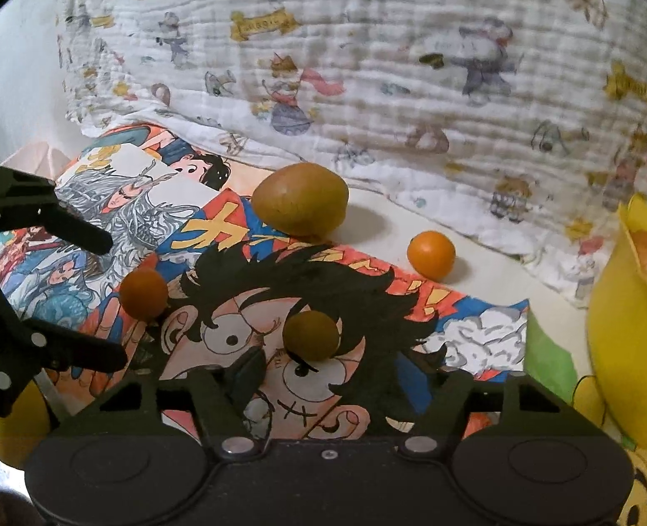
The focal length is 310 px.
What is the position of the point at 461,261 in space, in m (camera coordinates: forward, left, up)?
(0.231, -0.109, 0.002)

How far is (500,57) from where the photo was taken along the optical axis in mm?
158

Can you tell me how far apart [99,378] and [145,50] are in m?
0.375

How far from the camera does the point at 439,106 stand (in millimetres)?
207

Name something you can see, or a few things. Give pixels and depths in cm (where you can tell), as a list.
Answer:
- yellow fruit (17, 405)
- tiny orange (431, 254): 20.4 cm
- large brown fruit (301, 205): 20.9 cm
- small orange fruit (143, 293): 16.4 cm
- small brown fruit (311, 334): 15.7 cm

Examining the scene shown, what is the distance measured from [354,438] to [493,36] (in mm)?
267

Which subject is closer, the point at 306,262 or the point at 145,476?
the point at 145,476

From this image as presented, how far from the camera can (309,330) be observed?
0.516 feet

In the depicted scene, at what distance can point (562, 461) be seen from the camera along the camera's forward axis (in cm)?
3.6

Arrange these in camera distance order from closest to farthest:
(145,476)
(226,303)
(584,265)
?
1. (145,476)
2. (226,303)
3. (584,265)

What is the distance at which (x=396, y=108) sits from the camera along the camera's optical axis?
0.735ft

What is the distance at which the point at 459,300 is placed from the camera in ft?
0.653

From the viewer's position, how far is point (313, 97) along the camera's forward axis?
0.247 m

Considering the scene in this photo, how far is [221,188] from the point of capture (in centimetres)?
28.1

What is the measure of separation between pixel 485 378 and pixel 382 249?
0.405ft

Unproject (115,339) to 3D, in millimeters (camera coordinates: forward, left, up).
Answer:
(165, 135, -47)

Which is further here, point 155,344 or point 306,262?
point 306,262

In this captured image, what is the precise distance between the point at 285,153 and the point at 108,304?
0.674ft
